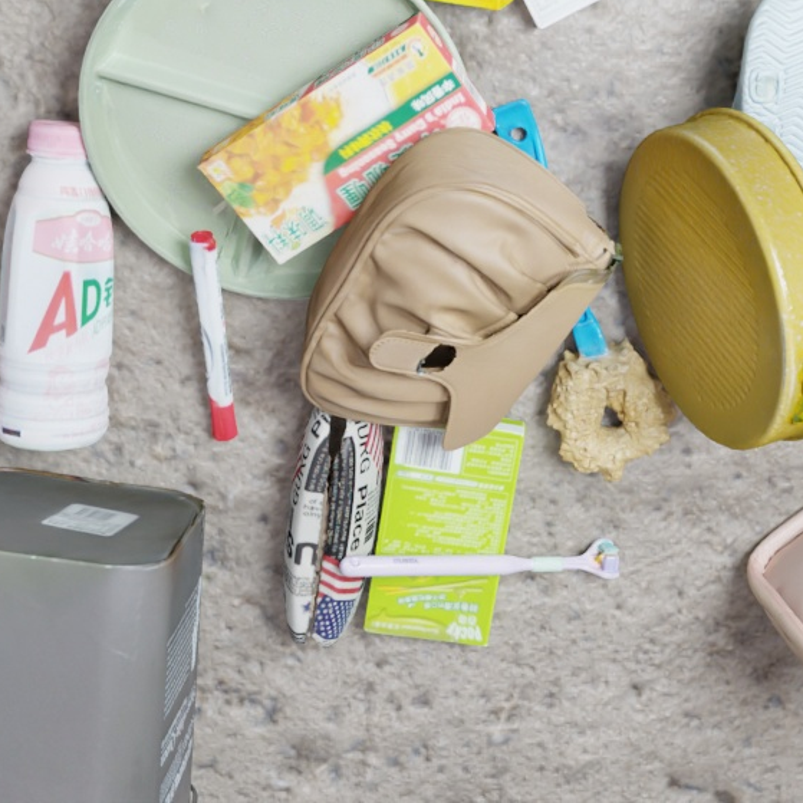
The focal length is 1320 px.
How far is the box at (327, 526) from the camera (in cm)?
85.1
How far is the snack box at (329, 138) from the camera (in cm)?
76.5
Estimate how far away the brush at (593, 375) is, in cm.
84.0
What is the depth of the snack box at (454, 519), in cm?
87.5
